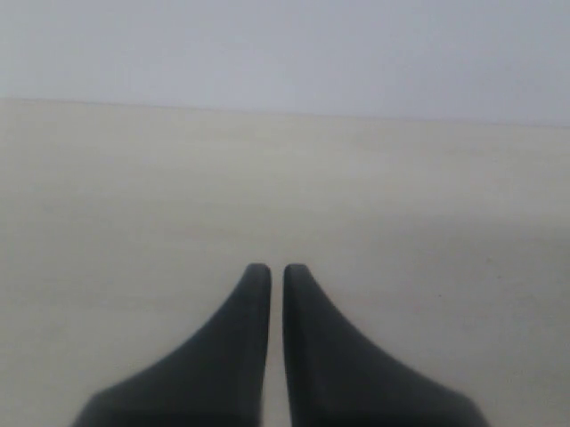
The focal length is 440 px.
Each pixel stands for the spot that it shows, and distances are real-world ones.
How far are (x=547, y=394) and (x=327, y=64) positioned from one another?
482mm

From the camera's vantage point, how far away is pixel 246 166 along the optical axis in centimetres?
54.9

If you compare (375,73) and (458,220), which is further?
(375,73)

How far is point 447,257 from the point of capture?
42.0 centimetres

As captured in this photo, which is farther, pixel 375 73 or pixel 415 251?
pixel 375 73

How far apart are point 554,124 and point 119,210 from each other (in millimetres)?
640

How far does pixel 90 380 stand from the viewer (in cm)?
30.4

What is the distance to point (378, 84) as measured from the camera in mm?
653

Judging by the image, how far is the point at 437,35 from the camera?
1.994 feet

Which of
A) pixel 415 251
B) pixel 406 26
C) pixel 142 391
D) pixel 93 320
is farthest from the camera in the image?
pixel 406 26

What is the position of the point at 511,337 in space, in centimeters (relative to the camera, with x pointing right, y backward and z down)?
(17.7, -34.3, 11.2)

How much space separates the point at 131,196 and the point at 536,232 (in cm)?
43.1

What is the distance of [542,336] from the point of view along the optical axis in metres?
0.344

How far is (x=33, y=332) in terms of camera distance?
1.097ft

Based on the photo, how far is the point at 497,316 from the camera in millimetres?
360

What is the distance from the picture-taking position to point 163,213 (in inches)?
18.27

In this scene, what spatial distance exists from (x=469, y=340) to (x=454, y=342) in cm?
1.2

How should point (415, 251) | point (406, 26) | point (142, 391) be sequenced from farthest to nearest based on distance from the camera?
point (406, 26) → point (415, 251) → point (142, 391)

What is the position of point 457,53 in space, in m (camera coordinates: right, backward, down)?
(0.245, -0.623, -0.197)

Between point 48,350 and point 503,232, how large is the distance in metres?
0.424

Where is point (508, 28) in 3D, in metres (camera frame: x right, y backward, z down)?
(0.306, -0.601, -0.224)

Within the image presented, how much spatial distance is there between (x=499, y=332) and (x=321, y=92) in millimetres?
427

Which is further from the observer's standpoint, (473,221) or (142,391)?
(473,221)
